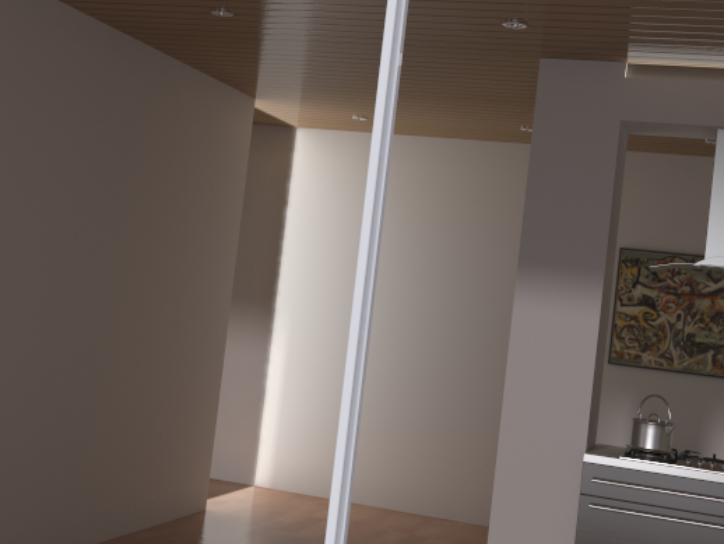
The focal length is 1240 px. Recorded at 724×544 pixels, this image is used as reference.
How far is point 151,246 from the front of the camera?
6.93 metres

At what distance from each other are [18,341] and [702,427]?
4725 mm

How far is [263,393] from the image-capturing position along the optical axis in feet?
30.5

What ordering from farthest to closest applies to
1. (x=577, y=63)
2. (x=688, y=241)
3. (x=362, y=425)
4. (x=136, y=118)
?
1. (x=362, y=425)
2. (x=688, y=241)
3. (x=136, y=118)
4. (x=577, y=63)

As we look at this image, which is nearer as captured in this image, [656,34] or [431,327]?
[656,34]

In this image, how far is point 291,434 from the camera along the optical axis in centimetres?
921

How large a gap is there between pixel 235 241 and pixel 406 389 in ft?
5.90

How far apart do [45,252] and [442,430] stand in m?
3.85

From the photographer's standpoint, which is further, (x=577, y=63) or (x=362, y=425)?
(x=362, y=425)

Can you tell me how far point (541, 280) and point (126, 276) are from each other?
7.52 feet

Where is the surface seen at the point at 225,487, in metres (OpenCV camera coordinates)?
(-0.99, 1.56, 9.04)

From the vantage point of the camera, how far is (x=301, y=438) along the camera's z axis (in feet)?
30.1

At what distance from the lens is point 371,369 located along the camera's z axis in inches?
357

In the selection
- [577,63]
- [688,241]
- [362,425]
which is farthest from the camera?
[362,425]

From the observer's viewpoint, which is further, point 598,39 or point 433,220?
point 433,220

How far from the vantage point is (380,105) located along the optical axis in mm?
2471

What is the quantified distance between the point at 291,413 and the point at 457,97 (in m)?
3.09

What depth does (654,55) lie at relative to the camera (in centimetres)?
552

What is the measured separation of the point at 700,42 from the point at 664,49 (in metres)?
0.23

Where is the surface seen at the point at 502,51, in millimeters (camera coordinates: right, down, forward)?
(655, -1032, 5778)

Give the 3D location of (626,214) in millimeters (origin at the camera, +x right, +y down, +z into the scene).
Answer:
(1822, -397, 8589)

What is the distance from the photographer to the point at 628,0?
4.64 metres

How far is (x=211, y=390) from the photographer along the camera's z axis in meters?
7.96
